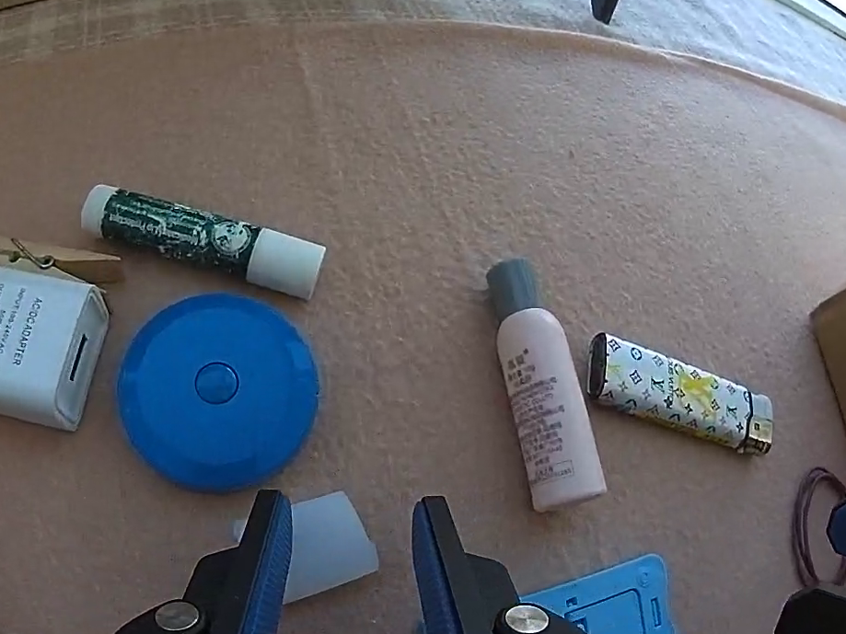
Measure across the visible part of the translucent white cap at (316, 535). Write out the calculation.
Real span ≈ 2.2 cm
Edge pixels: (305, 501), (334, 586)
Span in pixels = √((334 − 305)² + (586 − 501)²) = 90 px
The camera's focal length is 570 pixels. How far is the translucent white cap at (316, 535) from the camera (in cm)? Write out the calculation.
Depth = focal length × real span ÷ span in pixels = 570 × 2.2 ÷ 90 = 13.9 cm
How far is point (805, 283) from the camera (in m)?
0.210
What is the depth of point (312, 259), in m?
0.150
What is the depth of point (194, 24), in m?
0.201
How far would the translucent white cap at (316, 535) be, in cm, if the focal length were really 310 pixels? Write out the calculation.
Depth = focal length × real span ÷ span in pixels = 310 × 2.2 ÷ 90 = 7.6 cm
